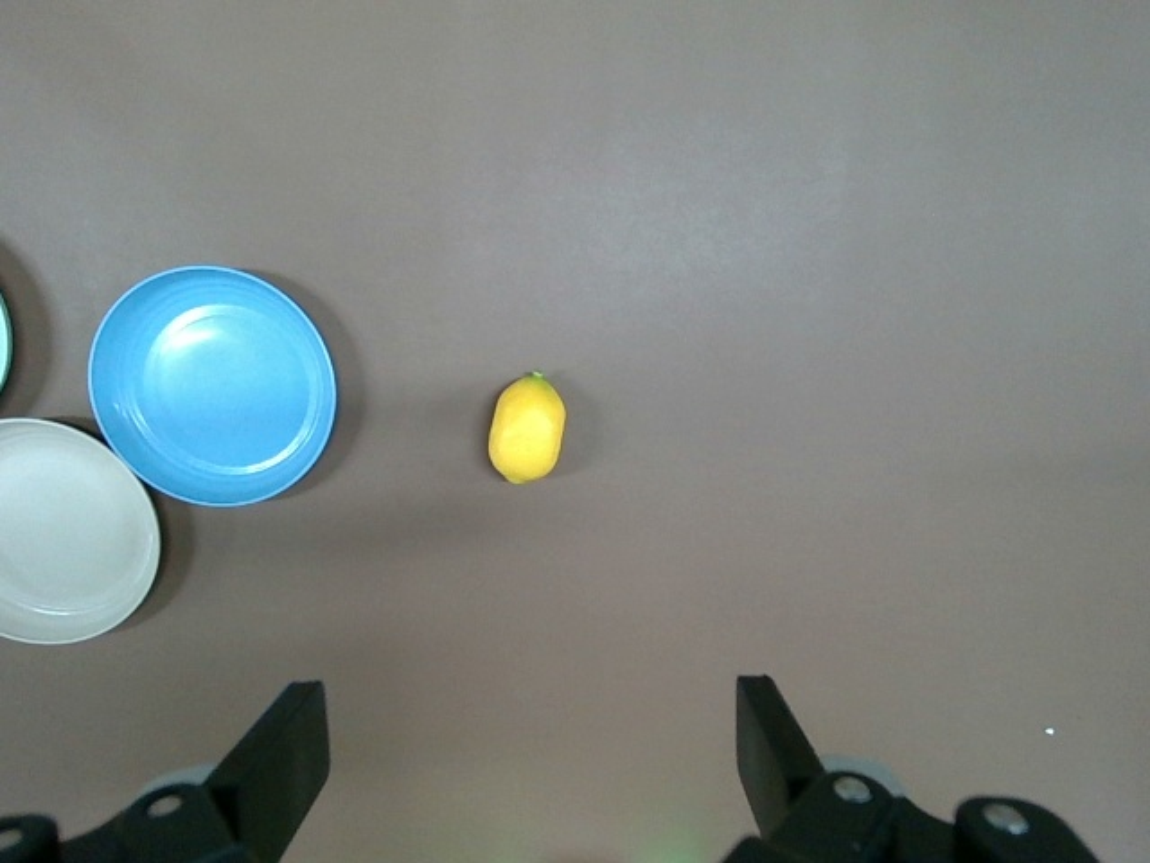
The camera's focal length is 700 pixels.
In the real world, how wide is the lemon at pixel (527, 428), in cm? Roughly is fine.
6 cm
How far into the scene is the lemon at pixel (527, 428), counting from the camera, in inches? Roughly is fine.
21 in
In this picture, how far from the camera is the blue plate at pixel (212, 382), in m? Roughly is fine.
0.58 m
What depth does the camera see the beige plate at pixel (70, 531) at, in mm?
590 mm
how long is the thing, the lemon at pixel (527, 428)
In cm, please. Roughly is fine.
9 cm
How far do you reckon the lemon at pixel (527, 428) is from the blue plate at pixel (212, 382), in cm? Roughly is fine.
27 cm
